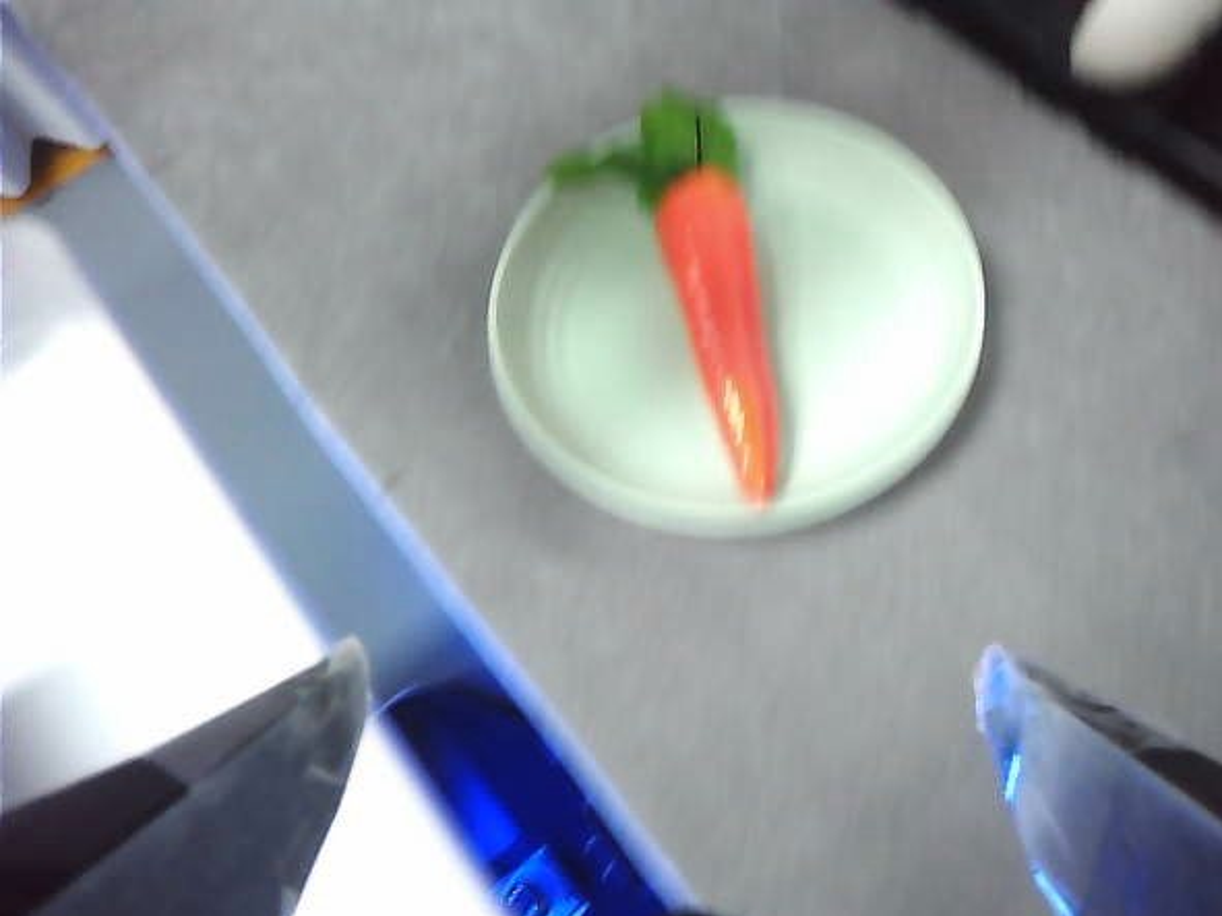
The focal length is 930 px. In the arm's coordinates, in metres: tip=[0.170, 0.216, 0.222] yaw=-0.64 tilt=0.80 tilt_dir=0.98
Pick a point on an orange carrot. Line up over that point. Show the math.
Orange carrot: pixel (724, 333)
Going straight down, the gripper lands at: (700, 822)
Error right in the picture ≈ 0.010 m
Error up in the picture ≈ 0.179 m
Picture right, in the arm's axes = (cos(yaw), sin(yaw)) = (cos(-0.64), sin(-0.64)) = (0.802, -0.597)
Picture up, in the arm's axes = (-sin(yaw), cos(yaw)) = (0.597, 0.802)
Move = error right × picture right + error up × picture up = 0.010 × (0.802, -0.597) + 0.179 × (0.597, 0.802) = (0.115, 0.138) m
Goal = tip + move = (0.170, 0.216) + (0.115, 0.138) = (0.285, 0.354) m
Distance to move = √(0.115² + 0.138²) = 0.180 m
Lined up before moving (within 0.02 m)? 0.180 ≥ 0.02, so no
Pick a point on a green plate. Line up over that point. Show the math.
Green plate: pixel (869, 290)
Going straight down, the gripper lands at: (700, 822)
Error right in the picture ≈ 0.073 m
Error up in the picture ≈ 0.214 m
Picture right, in the arm's axes = (cos(yaw), sin(yaw)) = (cos(-0.64), sin(-0.64)) = (0.802, -0.597)
Picture up, in the arm's axes = (-sin(yaw), cos(yaw)) = (0.597, 0.802)
Move = error right × picture right + error up × picture up = 0.073 × (0.802, -0.597) + 0.214 × (0.597, 0.802) = (0.186, 0.128) m
Goal = tip + move = (0.170, 0.216) + (0.186, 0.128) = (0.356, 0.344) m
Distance to move = √(0.186² + 0.128²) = 0.226 m
Lined up before moving (within 0.02 m)? 0.226 ≥ 0.02, so no
